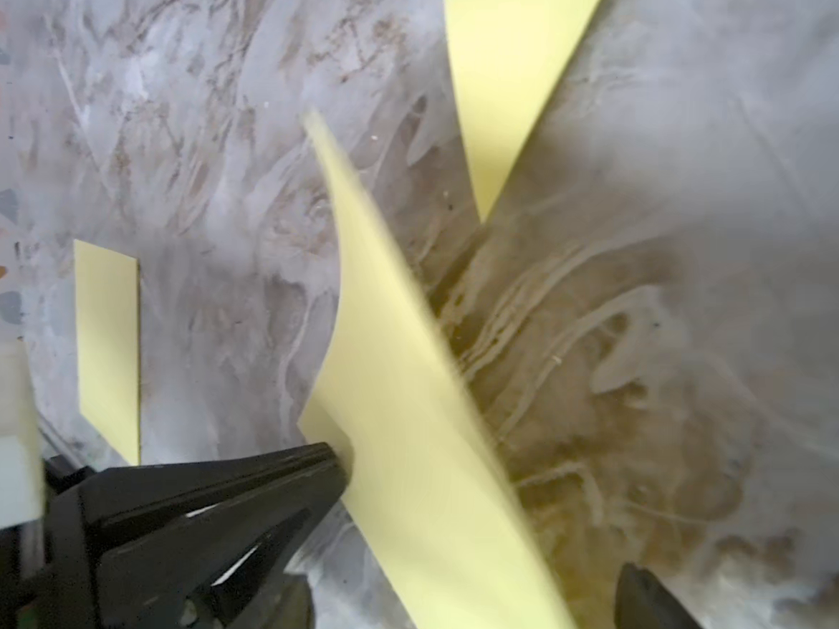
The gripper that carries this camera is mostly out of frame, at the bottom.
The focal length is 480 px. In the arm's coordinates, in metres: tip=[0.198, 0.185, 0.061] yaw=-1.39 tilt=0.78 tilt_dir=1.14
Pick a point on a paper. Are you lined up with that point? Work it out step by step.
Paper: at (419, 451)
Where the gripper would land if lowered vertically: (583, 511)
Gap right in the picture: about -0.060 m
Gap up in the picture: about 0.005 m
Picture right, in the arm's axes = (cos(yaw), sin(yaw)) = (cos(-1.39), sin(-1.39)) = (0.180, -0.984)
Picture up, in the arm's axes = (-sin(yaw), cos(yaw)) = (0.984, 0.180)
Move = gap right * picture right + gap up * picture up = -0.060 * (0.180, -0.984) + 0.005 * (0.984, 0.180) = (-0.006, 0.060) m
Target = tip + move = (0.198, 0.185) + (-0.006, 0.060) = (0.192, 0.245) m
Distance to move = sqrt((-0.006)^2 + 0.060^2) = 0.060 m
Lined up (within 0.02 m)? 0.060 >= 0.02, so no
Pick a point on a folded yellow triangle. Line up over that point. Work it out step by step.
Folded yellow triangle: at (523, 7)
Where the gripper would land if lowered vertically: (583, 511)
Gap right in the picture: about -0.011 m
Gap up in the picture: about 0.123 m
Picture right, in the arm's axes = (cos(yaw), sin(yaw)) = (cos(-1.39), sin(-1.39)) = (0.180, -0.984)
Picture up, in the arm's axes = (-sin(yaw), cos(yaw)) = (0.984, 0.180)
Move = gap right * picture right + gap up * picture up = -0.011 * (0.180, -0.984) + 0.123 * (0.984, 0.180) = (0.119, 0.033) m
Target = tip + move = (0.198, 0.185) + (0.119, 0.033) = (0.317, 0.218) m
Distance to move = sqrt(0.119^2 + 0.033^2) = 0.123 m
Already lined up (within 0.02 m)? 0.123 >= 0.02, so no
